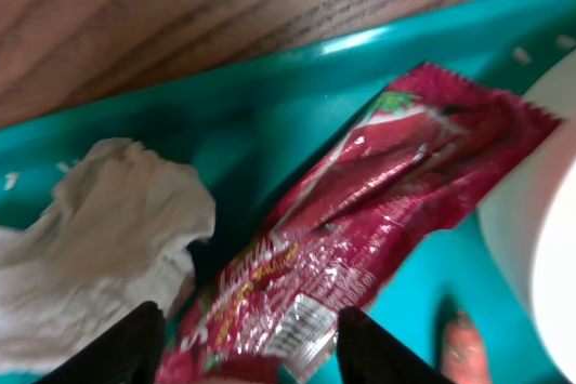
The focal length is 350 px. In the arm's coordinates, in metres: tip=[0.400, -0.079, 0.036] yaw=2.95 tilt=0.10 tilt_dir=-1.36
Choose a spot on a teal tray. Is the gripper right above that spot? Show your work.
Teal tray: at (244, 120)
Going straight down, the gripper lands at: (250, 286)
Gap right in the image ≈ -0.003 m
Gap up in the image ≈ 0.047 m
Image right, in the arm's axes = (cos(yaw), sin(yaw)) = (cos(2.95), sin(2.95)) = (-0.982, 0.190)
Image up, in the arm's axes = (-sin(yaw), cos(yaw)) = (-0.190, -0.982)
Move = gap right × image right + gap up × image up = -0.003 × (-0.982, 0.190) + 0.047 × (-0.190, -0.982) = (-0.006, -0.047) m
Target = tip + move = (0.400, -0.079) + (-0.006, -0.047) = (0.394, -0.126) m
Length of the move = √((-0.006)² + (-0.047)²) = 0.047 m
Lined up (within 0.02 m)? 0.047 ≥ 0.02, so no
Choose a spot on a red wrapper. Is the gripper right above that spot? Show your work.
Red wrapper: at (446, 131)
Going straight down, the gripper lands at: (250, 286)
Gap right in the image ≈ 0.052 m
Gap up in the image ≈ 0.049 m
Image right, in the arm's axes = (cos(yaw), sin(yaw)) = (cos(2.95), sin(2.95)) = (-0.982, 0.190)
Image up, in the arm's axes = (-sin(yaw), cos(yaw)) = (-0.190, -0.982)
Move = gap right × image right + gap up × image up = 0.052 × (-0.982, 0.190) + 0.049 × (-0.190, -0.982) = (-0.060, -0.038) m
Target = tip + move = (0.400, -0.079) + (-0.060, -0.038) = (0.340, -0.117) m
Length of the move = √((-0.060)² + (-0.038)²) = 0.071 m
Lined up (within 0.02 m)? 0.071 ≥ 0.02, so no
